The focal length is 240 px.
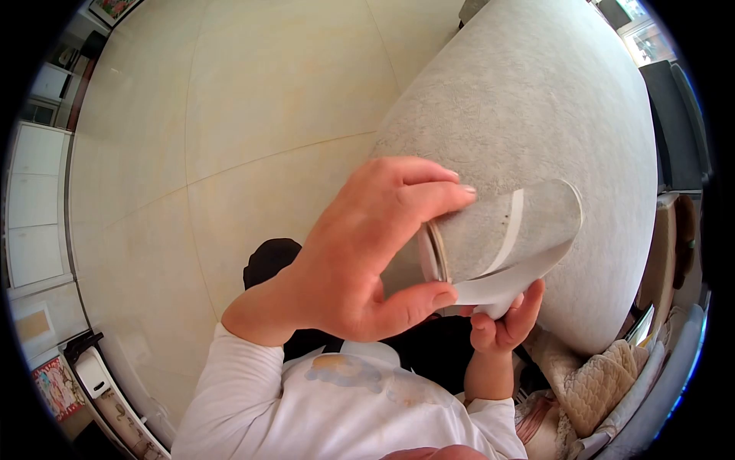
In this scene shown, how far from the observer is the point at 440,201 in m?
0.109

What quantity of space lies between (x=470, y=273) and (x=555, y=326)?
1.522 ft

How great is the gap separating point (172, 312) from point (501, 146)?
1070mm

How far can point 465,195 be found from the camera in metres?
0.112

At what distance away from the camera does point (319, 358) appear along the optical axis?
0.292 metres

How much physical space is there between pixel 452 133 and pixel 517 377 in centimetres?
88.8

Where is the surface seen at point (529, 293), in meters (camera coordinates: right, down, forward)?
(0.131, 0.049, 0.142)

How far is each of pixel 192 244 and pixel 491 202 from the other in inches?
34.82

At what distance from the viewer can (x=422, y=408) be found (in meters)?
0.214

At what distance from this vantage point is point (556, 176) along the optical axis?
0.851ft

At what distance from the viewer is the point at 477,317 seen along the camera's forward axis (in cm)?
17.8

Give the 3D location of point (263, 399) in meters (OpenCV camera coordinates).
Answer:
(-0.097, 0.170, 0.176)

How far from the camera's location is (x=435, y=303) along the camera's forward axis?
0.117 m

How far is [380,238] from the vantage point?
109mm

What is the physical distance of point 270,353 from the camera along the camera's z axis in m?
0.244

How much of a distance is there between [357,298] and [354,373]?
208 mm

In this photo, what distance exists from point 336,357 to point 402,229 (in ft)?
0.892

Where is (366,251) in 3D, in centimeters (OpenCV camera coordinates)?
(0.3, 1.0, 11.2)
